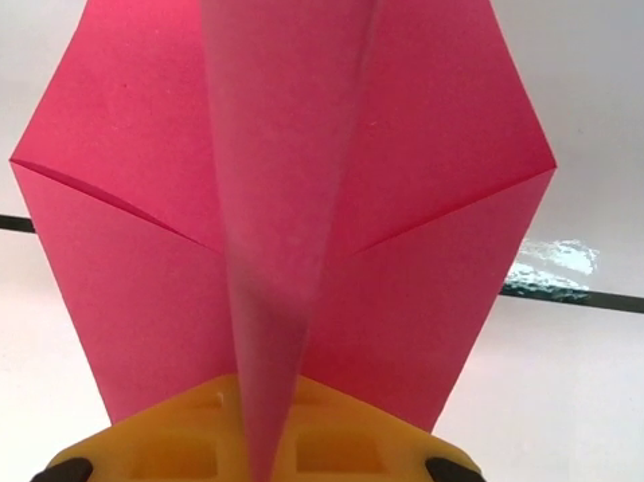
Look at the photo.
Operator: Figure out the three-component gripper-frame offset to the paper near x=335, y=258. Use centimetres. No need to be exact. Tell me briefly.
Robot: About 1 cm right, 3 cm up and 0 cm forward.
